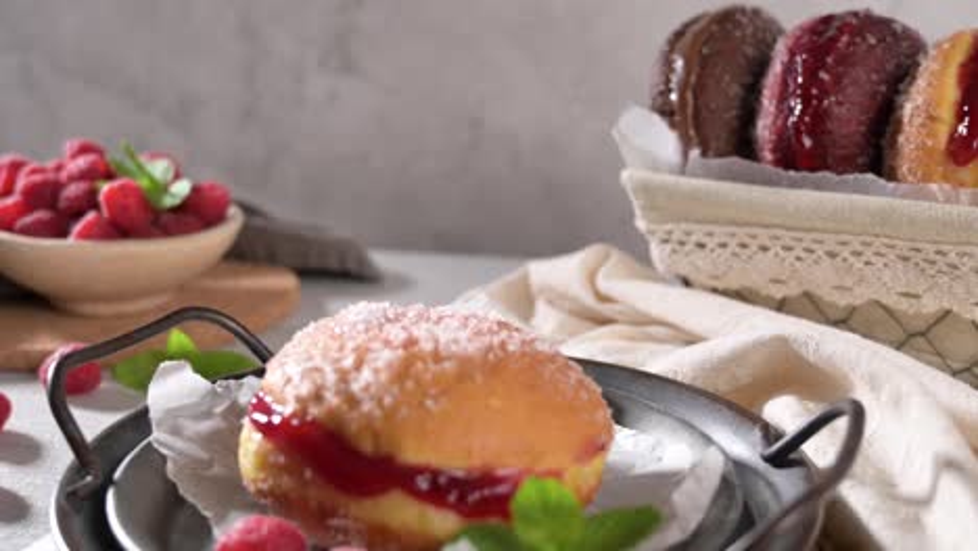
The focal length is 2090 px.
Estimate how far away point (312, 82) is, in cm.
115.5
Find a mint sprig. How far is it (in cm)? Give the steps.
Position in the image: (184, 351)
Edge pixels: (113, 368), (253, 360)
Span in pixels = sqrt((253 - 113)^2 + (368 - 360)^2) = 140 px
Actual span ≈ 5.2 cm
Distance from the camera = focal length * actual span / span in pixels = 2090 * 5.2 / 140 = 77.6 cm
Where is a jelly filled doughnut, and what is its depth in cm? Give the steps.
Position in the image: (834, 92)
Edge pixels: (778, 165), (889, 19)
Span in pixels = sqrt((889 - 778)^2 + (165 - 19)^2) = 183 px
Actual span ≈ 7.1 cm
Distance from the camera = focal length * actual span / span in pixels = 2090 * 7.1 / 183 = 81.1 cm
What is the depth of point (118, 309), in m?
0.917
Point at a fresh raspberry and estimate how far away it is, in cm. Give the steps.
Position in the image: (76, 374)
Edge pixels: (42, 362), (101, 382)
Span in pixels = sqrt((101 - 42)^2 + (382 - 362)^2) = 62 px
Actual span ≈ 2.4 cm
Distance from the camera = focal length * actual span / span in pixels = 2090 * 2.4 / 62 = 80.9 cm
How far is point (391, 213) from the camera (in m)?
1.160
